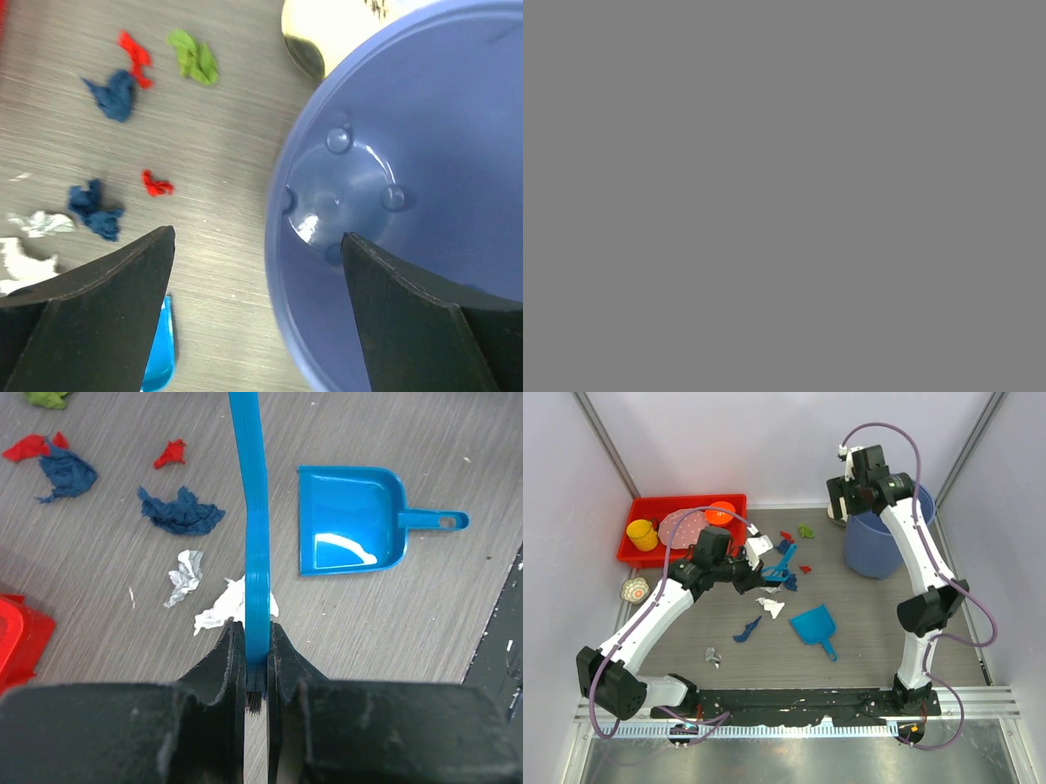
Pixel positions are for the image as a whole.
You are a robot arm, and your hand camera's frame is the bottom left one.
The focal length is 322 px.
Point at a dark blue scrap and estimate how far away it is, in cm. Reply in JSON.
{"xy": [182, 513], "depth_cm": 32.8}
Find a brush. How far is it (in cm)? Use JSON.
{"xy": [255, 515], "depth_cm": 10.8}
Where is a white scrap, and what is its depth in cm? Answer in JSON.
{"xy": [220, 609], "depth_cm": 33.8}
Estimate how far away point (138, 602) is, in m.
0.356
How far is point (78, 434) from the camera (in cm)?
37.1
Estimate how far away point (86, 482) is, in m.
0.356
